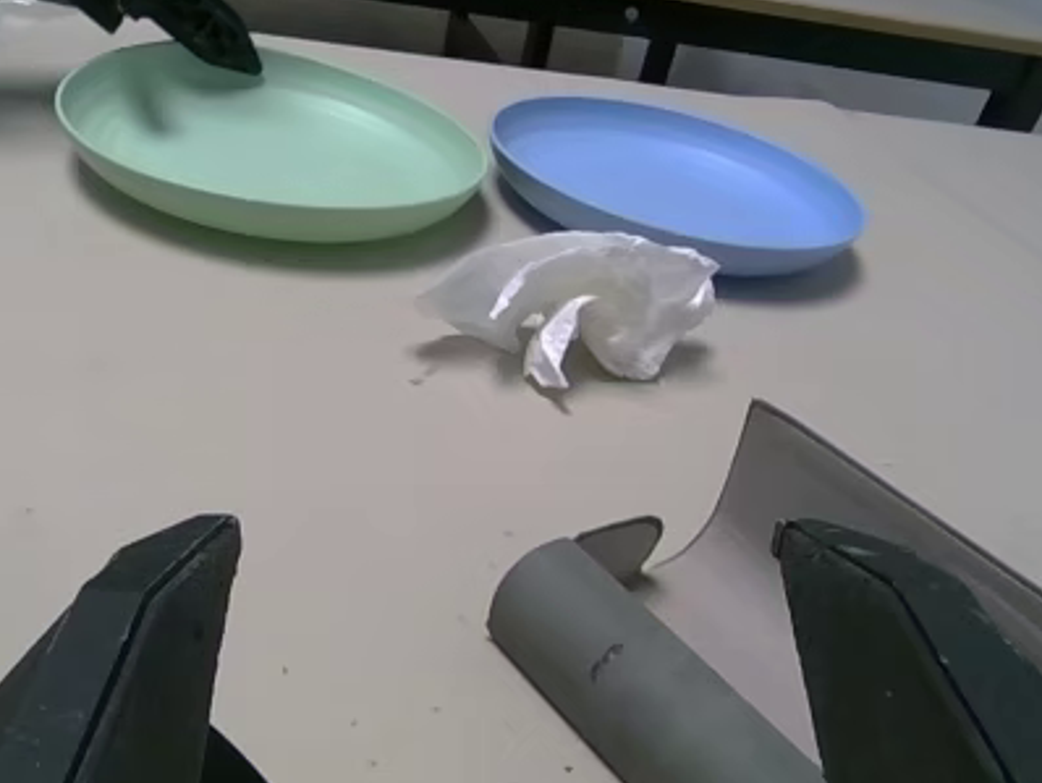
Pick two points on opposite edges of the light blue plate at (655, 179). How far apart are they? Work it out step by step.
Actual size ~ 18.3 cm
Endpoints: (494, 132), (853, 237)
Size in the image = sqrt((853 - 494)**2 + (237 - 132)**2) = 374 px
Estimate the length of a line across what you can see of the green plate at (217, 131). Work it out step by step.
Actual size ~ 18.0 cm
Endpoints: (57, 92), (471, 195)
Size in the image = sqrt((471 - 57)**2 + (195 - 92)**2) = 427 px
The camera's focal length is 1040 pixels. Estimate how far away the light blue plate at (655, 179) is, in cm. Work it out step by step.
Depth = focal length * actual size / size in the image = 1040 * 18.3 / 374 = 50.9 cm
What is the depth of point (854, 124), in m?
0.75
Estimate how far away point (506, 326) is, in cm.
35.8
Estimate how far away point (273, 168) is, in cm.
46.8
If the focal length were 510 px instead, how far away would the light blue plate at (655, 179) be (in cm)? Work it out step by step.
Depth = focal length * actual size / size in the image = 510 * 18.3 / 374 = 25.0 cm
